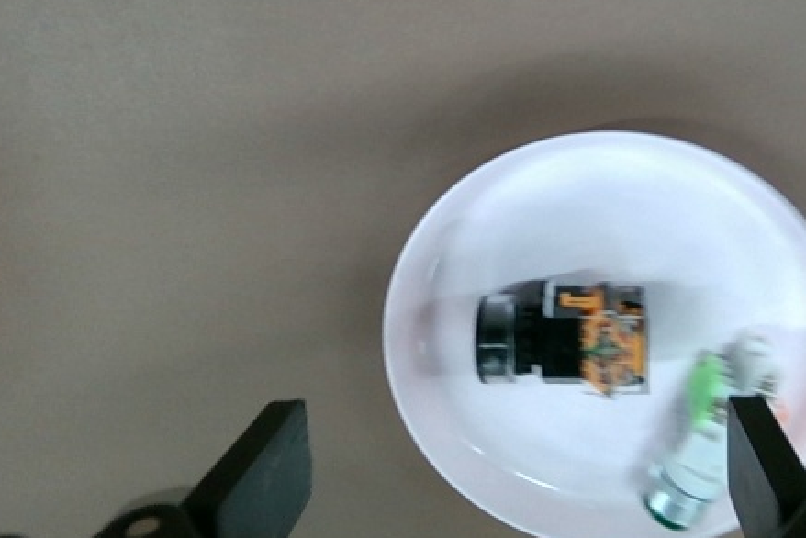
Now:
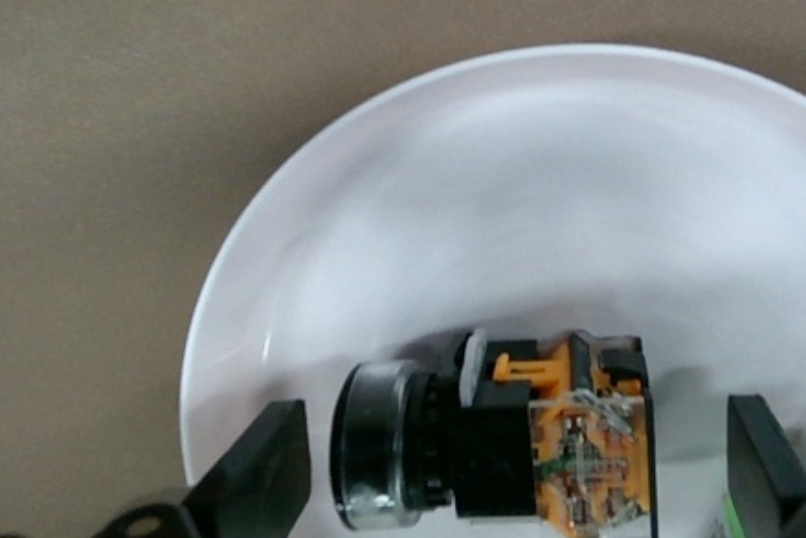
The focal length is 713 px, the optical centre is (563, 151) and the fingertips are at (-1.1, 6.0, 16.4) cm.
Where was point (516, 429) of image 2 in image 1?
[571, 330]
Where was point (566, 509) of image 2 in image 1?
[598, 375]
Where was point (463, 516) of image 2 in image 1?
[544, 378]
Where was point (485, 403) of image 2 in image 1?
[557, 316]
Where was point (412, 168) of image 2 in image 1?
[515, 189]
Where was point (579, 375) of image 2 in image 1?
[607, 304]
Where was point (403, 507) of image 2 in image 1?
[512, 372]
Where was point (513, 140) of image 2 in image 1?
[573, 175]
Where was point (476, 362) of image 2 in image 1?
[551, 296]
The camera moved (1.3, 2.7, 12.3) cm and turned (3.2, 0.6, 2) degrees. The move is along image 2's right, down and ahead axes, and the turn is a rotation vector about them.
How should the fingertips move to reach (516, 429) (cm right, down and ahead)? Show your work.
Match in image 1: (571, 330)
Lens distortion: small
Corrected for the turn = (571, 330) rotated by (-3.2, -0.6, -2) degrees = (571, 373)
Disparity in y = 373 − 429 = -56 px
Pixels from centre = 373 − 151 = 222 px
Depth = (focal length × move down − pixels from centre × move ahead) / disparity = (713 × 2.7 − 222 × 12.3) / (-56) = (1925.1 − 2730.6) / (-56) = -805.5 / (-56) = 14.4 cm
Right of the camera = (x − centre x) × depth / focal length = (516 − 563) × 14.4 / 713 = -0.9 cm
Down from the camera = (y − centre y) × depth / focal length = (429 − 151) × 14.4 / 713 = 5.6 cm
Offset = (right, down, depth) − fingertips = (-0.9, 5.6, 14.4) − (-1.1, 6.0, 16.4) = (0.2, -0.4, -2.0) cm
Between the fingers? yes
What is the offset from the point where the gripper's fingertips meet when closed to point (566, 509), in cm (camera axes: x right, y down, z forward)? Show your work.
Match in image 1: (598, 375)
Lens distortion: small
Corrected for the turn = (598, 375) rotated by (-3.2, -0.6, -2) degrees = (600, 418)
Disparity in y = 418 − 509 = -91 px
Pixels from centre = 418 − 151 = 267 px
Depth = (focal length × move down − pixels from centre × move ahead) / disparity = (713 × 2.7 − 267 × 12.3) / (-91) = (1925.1 − 3284.1) / (-91) = -1359 / (-91) = 14.9 cm
Right of the camera = (x − centre x) × depth / focal length = (566 − 563) × 14.9 / 713 = 0.1 cm
Down from the camera = (y − centre y) × depth / focal length = (509 − 151) × 14.9 / 713 = 7.5 cm
Offset = (right, down, depth) − fingertips = (0.1, 7.5, 14.9) − (-1.1, 6.0, 16.4) = (1.2, 1.5, -1.5) cm
Between the fingers? maybe
